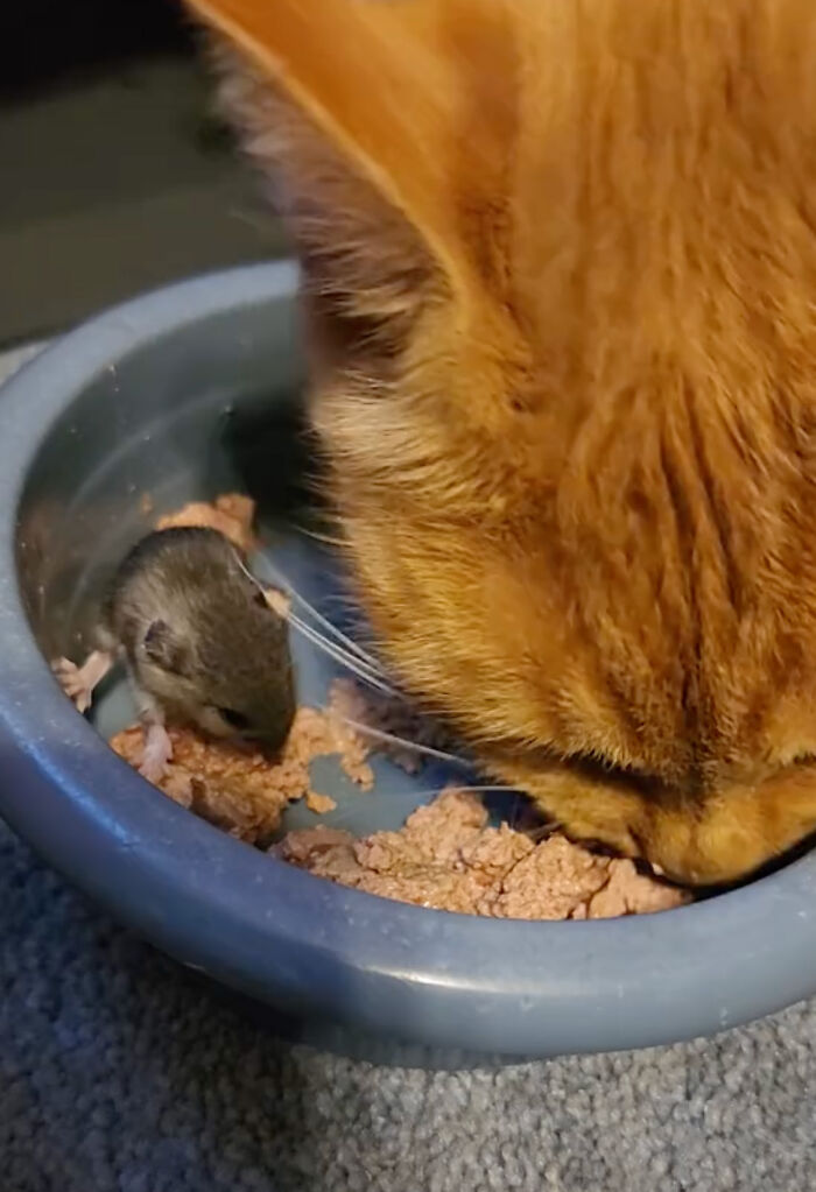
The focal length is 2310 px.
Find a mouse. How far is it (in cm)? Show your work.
Pixel: (191, 643)
Edge pixels: (132, 551), (267, 748)
Size in pixels = sqrt((267 - 132)^2 + (748 - 551)^2) = 239 px
Physical size ≈ 4.6 cm
Depth = focal length * physical size / size in pixels = 2310 * 4.6 / 239 = 44.5 cm
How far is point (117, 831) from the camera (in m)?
0.36
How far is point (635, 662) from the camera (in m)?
0.33
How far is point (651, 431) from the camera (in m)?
0.33
